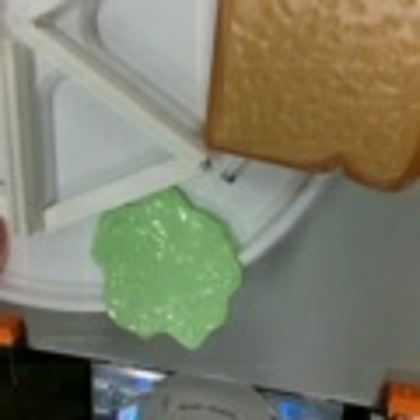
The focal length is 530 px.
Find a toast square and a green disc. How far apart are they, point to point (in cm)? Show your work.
Toast square: pixel (320, 89), depth ~ 18.6 cm
Green disc: pixel (169, 267), depth ~ 24.0 cm
Offset across the image ~ 8.9 cm
Depth offset = 24.0 - 18.6 = 5.4 cm
Distance = sqrt(offset across the image**2 + depth offset**2) = sqrt(8.9**2 + 5.4**2) = 10.4 cm
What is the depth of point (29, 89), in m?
0.215
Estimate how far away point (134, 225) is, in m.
0.239
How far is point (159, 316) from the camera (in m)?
0.247
